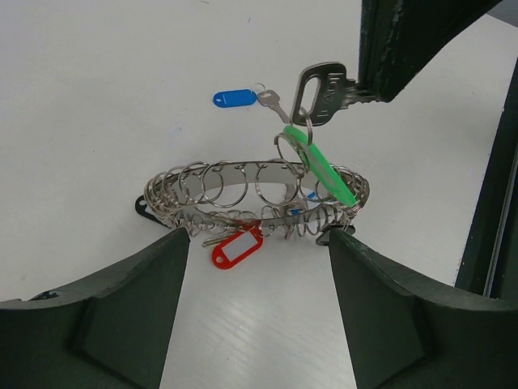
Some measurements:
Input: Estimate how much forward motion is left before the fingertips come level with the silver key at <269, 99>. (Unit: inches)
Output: Estimated 9.2 in.
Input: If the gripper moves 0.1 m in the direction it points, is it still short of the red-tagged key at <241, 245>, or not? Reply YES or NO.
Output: NO
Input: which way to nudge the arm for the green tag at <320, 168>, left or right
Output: The answer is right.
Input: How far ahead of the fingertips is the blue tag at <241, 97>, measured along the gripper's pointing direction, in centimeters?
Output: Looks like 22.8 cm.
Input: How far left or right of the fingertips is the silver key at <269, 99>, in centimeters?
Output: About 1.1 cm right, I think.
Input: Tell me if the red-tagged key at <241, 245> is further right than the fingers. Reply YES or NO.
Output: NO
